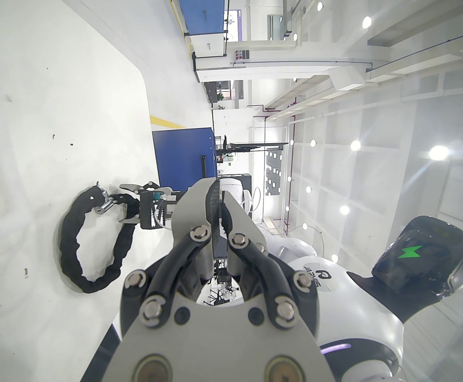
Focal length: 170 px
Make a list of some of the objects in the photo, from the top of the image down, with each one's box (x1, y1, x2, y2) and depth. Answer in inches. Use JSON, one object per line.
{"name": "blue cabinet", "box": [180, 0, 225, 35], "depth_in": 136.8}
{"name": "blue and white cabinet", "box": [179, 0, 225, 58], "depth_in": 139.3}
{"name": "blue cabinet", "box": [152, 128, 217, 191], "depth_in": 34.3}
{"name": "black chain lock", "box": [59, 185, 140, 293], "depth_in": 10.1}

